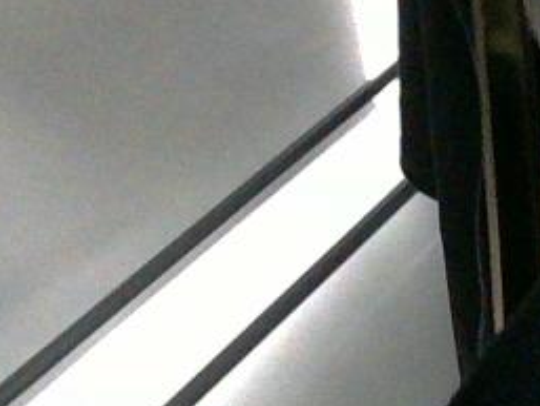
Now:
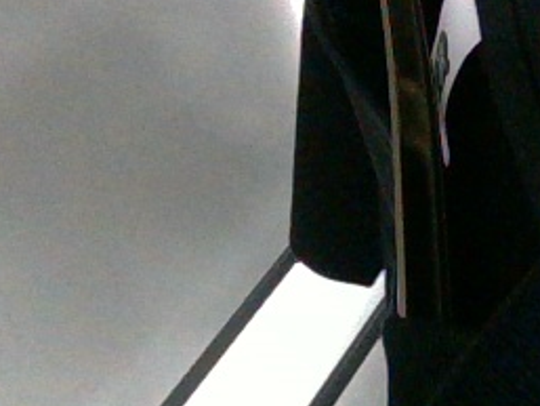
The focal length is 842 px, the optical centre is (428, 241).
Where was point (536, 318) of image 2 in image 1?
on the gripper
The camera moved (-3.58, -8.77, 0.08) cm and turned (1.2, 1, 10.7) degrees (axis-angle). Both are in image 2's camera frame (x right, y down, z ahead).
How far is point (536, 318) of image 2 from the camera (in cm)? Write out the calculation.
Match in image 1: it moves with the camera, so can't triangulate
Depth ≈ 6.5 cm
